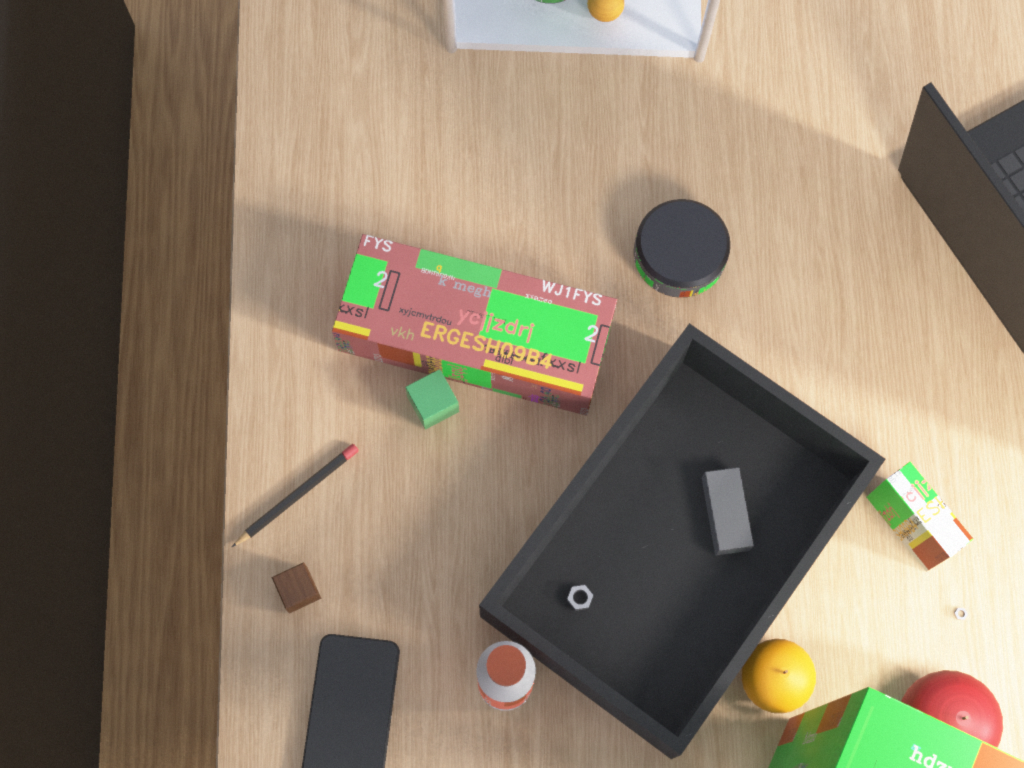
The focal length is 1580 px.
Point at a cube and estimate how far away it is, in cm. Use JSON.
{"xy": [432, 399], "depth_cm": 137.5}
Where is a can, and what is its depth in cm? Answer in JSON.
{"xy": [681, 248], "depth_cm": 141.5}
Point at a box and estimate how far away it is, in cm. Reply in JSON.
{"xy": [474, 324], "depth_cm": 136.6}
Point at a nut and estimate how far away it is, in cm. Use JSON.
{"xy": [585, 591], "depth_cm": 135.1}
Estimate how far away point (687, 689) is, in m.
1.34
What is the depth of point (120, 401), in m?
2.08
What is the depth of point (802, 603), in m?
1.36
